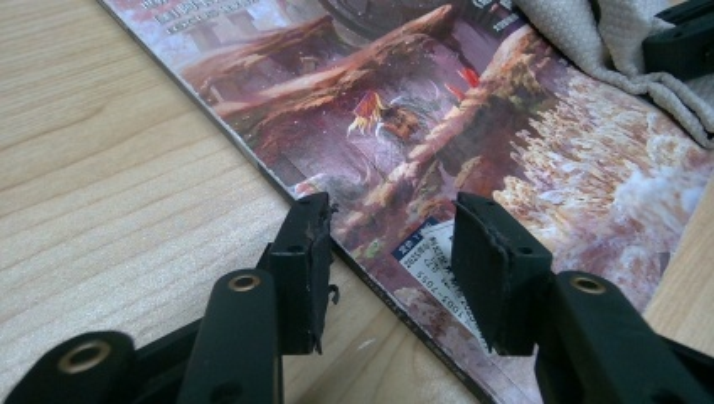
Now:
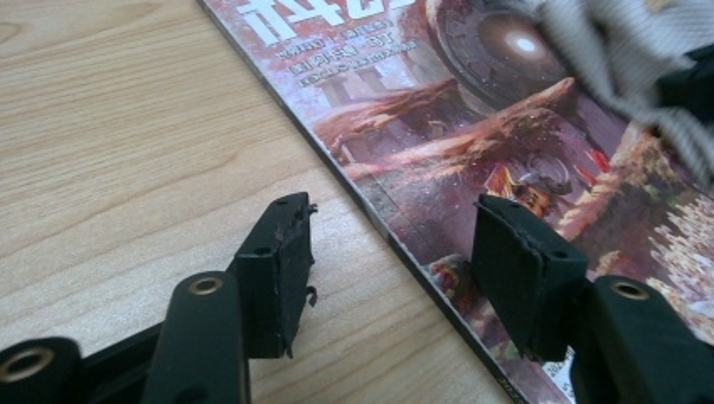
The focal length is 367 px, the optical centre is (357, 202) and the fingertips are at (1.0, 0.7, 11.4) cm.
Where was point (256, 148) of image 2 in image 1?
[125, 99]
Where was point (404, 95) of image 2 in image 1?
[277, 35]
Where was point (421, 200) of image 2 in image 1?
[290, 129]
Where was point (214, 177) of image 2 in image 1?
[80, 129]
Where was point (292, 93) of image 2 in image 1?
[158, 41]
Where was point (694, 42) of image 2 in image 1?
out of view
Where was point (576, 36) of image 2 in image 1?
out of view
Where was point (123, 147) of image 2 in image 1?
out of view
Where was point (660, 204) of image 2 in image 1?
[523, 112]
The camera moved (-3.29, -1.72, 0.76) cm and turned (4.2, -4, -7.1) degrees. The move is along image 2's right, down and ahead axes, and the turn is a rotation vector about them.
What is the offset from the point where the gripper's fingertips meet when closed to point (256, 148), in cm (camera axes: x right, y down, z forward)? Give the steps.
In image 1: (125, 99)
Lens distortion: small
Without the rotation = (125, 99) rotated by (-4.2, 4, 7.1) degrees = (175, 106)
Parallax in x = 175 - 256 = -81 px
Pixels from centre = 175 - 357 = -182 px
Depth = (focal length · move right - pixels from centre · move ahead) / parallax = (367 · (-3.29) - (-182) · 0.76) / (-81) = (-1207.43 - (-138.32)) / (-81) = -1069.11 / (-81) = 13.2 cm
Right of the camera = (x - centre x) · depth / focal length = (256 - 357) · 13.2 / 367 = -3.6 cm
Down from the camera = (y - centre y) · depth / focal length = (148 - 202) · 13.2 / 367 = -1.9 cm
From the fingertips = (right, down, depth) - fingertips = (-3.6, -1.9, 13.2) - (1.0, 0.7, 11.4) = (-4.6, -2.6, 1.8) cm
Between the fingers? no
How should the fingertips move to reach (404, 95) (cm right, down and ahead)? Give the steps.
In image 1: (277, 35)
Lens distortion: small
Without the rotation = (277, 35) rotated by (-4.2, 4, 7.1) degrees = (324, 61)
Parallax in x = 324 - 404 = -80 px
Pixels from centre = 324 - 357 = -33 px
Depth = (focal length · move right - pixels from centre · move ahead) / parallax = (367 · (-3.29) - (-33) · 0.76) / (-80) = (-1207.43 - (-25.08)) / (-80) = -1182.35 / (-80) = 14.8 cm
Right of the camera = (x - centre x) · depth / focal length = (404 - 357) · 14.8 / 367 = 1.9 cm
Down from the camera = (y - centre y) · depth / focal length = (95 - 202) · 14.8 / 367 = -4.3 cm
From the fingertips = (right, down, depth) - fingertips = (1.9, -4.3, 14.8) - (1.0, 0.7, 11.4) = (0.9, -5.0, 3.4) cm
Between the fingers? no
